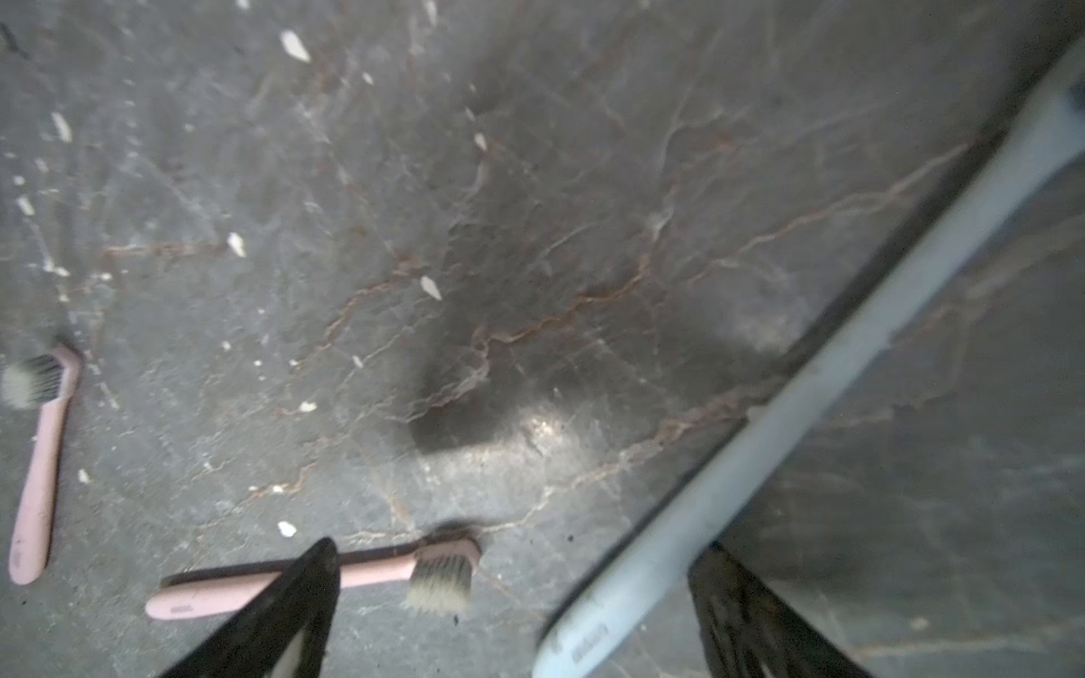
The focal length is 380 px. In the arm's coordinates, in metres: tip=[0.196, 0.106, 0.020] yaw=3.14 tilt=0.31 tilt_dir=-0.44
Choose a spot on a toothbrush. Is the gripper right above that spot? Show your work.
Toothbrush: at (616, 617)
Going straight down, the gripper lands at: (538, 515)
Offset right in the picture: about 0.024 m
Offset up in the picture: about -0.023 m
Picture right, in the arm's axes = (cos(yaw), sin(yaw)) = (cos(3.14), sin(3.14)) = (-1.000, 0.002)
Picture up, in the arm's axes = (-sin(yaw), cos(yaw)) = (-0.002, -1.000)
Move = offset right * picture right + offset up * picture up = 0.024 * (-1.000, 0.002) + (-0.023) * (-0.002, -1.000) = (-0.024, 0.023) m
Goal = tip + move = (0.196, 0.106) + (-0.024, 0.023) = (0.172, 0.129) m
Length of the move = sqrt((-0.024)^2 + 0.023^2) = 0.033 m
Lined up (within 0.02 m)? 0.033 >= 0.02, so no
